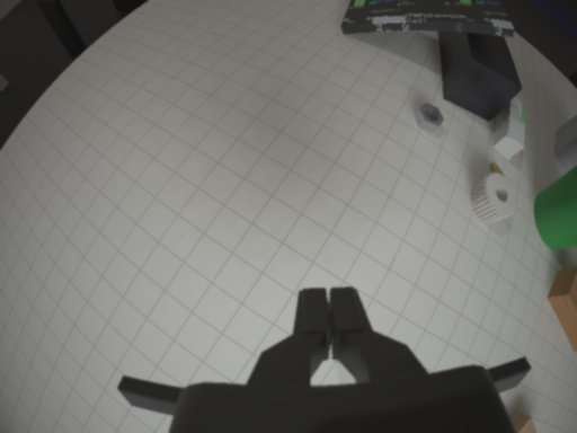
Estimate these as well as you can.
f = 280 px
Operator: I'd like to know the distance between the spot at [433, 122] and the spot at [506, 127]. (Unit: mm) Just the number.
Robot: 74
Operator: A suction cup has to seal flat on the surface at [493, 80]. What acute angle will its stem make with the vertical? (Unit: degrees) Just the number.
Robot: 90
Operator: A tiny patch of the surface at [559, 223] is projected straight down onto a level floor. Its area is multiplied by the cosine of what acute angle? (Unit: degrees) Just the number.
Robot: 84
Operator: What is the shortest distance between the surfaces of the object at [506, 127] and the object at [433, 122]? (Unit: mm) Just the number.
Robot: 57
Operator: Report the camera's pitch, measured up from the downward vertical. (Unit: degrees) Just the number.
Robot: 17
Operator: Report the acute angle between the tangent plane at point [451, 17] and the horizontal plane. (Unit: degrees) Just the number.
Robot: 28
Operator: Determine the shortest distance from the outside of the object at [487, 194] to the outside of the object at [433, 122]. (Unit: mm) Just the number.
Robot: 50
